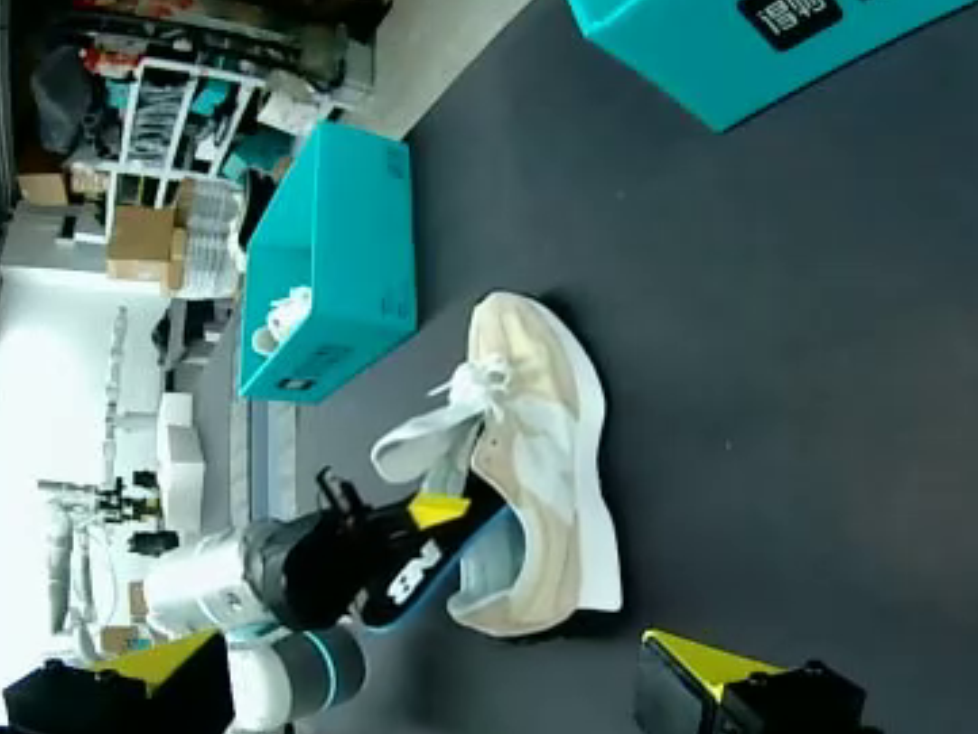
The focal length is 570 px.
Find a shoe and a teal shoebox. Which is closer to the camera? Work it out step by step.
Shoe: pixel (521, 418), depth ≈ 40.6 cm
Teal shoebox: pixel (334, 234), depth ≈ 64.6 cm
Depths: 40.6 < 64.6
Closer: shoe
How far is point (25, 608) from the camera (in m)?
3.648
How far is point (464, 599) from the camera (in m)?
0.401
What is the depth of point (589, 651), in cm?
42.2
